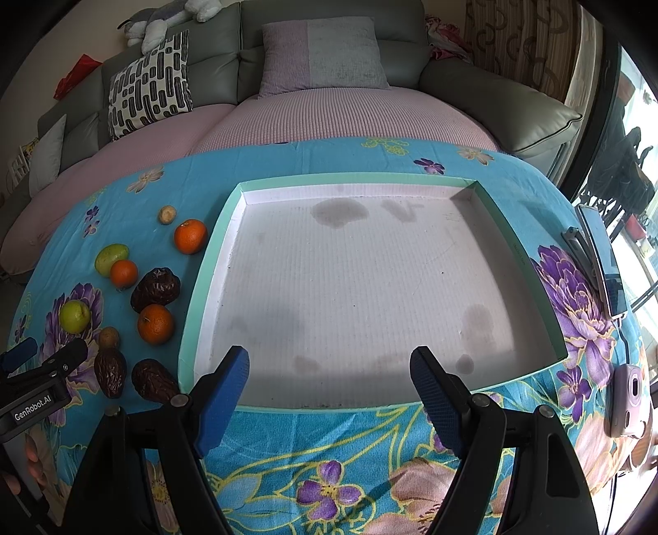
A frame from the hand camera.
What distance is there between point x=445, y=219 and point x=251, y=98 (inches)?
~32.2 in
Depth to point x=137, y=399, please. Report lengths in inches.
~6.0 in
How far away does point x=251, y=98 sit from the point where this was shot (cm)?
~68.0 cm
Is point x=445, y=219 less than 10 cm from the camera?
no
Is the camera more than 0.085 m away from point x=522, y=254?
yes
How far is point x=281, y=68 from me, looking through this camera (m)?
~0.552 m
